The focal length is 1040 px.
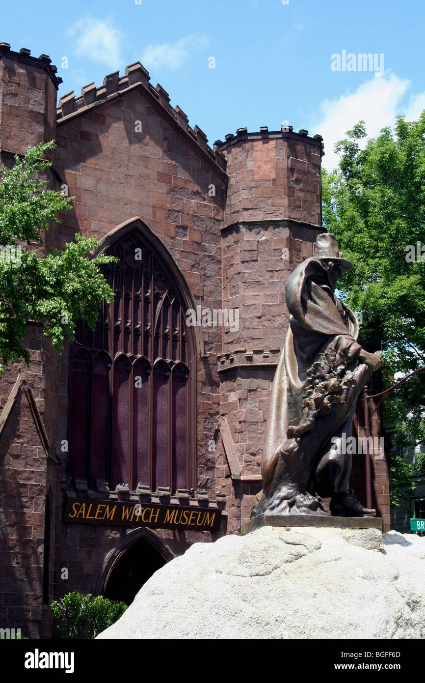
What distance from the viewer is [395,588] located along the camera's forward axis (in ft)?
28.5

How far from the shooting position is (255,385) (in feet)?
82.7

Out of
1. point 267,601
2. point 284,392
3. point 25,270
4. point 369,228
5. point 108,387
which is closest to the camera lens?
point 267,601

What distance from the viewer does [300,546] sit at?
914cm

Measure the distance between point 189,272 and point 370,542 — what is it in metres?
17.4

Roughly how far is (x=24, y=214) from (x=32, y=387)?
4795 millimetres

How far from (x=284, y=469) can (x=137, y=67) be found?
1876cm

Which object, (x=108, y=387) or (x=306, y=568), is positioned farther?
(x=108, y=387)

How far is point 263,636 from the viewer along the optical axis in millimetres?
8297

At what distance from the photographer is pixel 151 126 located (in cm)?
2675

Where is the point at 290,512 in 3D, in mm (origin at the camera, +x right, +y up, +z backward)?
(748, -1641, -9969)

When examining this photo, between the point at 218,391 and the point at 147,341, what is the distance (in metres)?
2.25

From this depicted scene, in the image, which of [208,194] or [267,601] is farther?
[208,194]

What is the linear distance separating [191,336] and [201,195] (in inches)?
151

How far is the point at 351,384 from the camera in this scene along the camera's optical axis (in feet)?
33.9

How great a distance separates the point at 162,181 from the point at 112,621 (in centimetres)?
1134

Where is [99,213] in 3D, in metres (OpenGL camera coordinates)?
(-2.75, 3.12, -25.20)

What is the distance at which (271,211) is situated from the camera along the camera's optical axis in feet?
86.8

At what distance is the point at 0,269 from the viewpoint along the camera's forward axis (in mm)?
16828

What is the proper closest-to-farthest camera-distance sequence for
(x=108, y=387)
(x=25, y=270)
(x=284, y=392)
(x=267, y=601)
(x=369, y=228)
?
1. (x=267, y=601)
2. (x=284, y=392)
3. (x=25, y=270)
4. (x=108, y=387)
5. (x=369, y=228)

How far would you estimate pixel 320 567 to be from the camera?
8.86m

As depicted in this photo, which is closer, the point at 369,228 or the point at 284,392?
the point at 284,392

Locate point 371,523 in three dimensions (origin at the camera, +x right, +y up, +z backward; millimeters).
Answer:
(1493, -1709, -9742)
